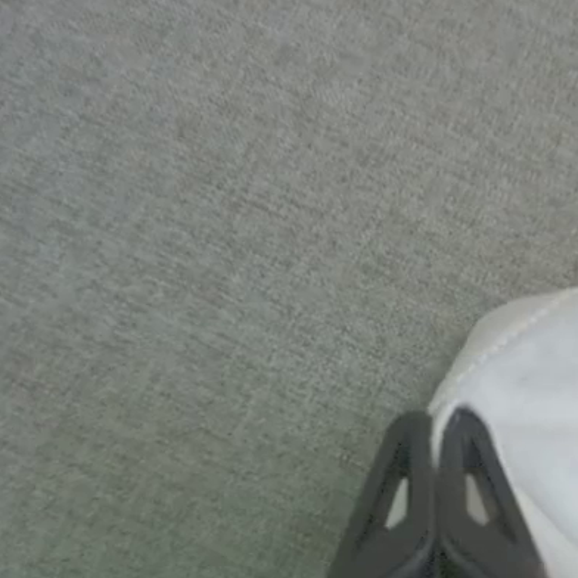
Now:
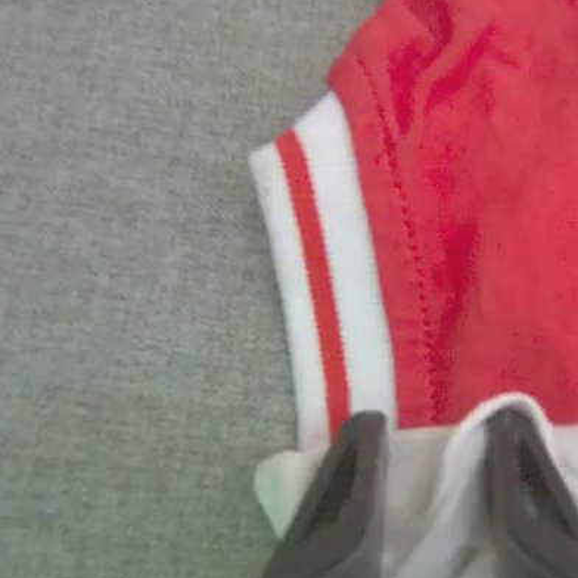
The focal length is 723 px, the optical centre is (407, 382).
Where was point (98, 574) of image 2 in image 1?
[461, 96]
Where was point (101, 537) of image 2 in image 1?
[467, 77]
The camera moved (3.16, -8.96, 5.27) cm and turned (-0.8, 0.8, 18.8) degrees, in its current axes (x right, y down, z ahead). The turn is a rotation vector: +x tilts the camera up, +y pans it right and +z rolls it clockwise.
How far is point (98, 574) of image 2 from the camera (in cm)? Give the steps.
In image 1: (461, 96)
Lens distortion: small
Corrected for the turn = (461, 96) rotated by (0.8, -0.8, -18.8) degrees = (354, 84)
Shift in y = 84 - 574 = -490 px
Pixels from centre = 84 - 382 = -298 px
Depth = (focal length * move down - pixels from centre * move ahead) / shift = (723 * (-8.96) - (-298) * 5.27) / (-490) = (-6478.08 - (-1570.46)) / (-490) = -4907.62 / (-490) = 10.0 cm
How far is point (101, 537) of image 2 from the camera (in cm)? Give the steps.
In image 1: (467, 77)
Lens distortion: small
Corrected for the turn = (467, 77) rotated by (0.8, -0.8, -18.8) degrees = (354, 64)
Shift in y = 64 - 537 = -473 px
Pixels from centre = 64 - 382 = -318 px
Depth = (focal length * move down - pixels from centre * move ahead) / shift = (723 * (-8.96) - (-318) * 5.27) / (-473) = (-6478.08 - (-1675.86)) / (-473) = -4802.22 / (-473) = 10.2 cm
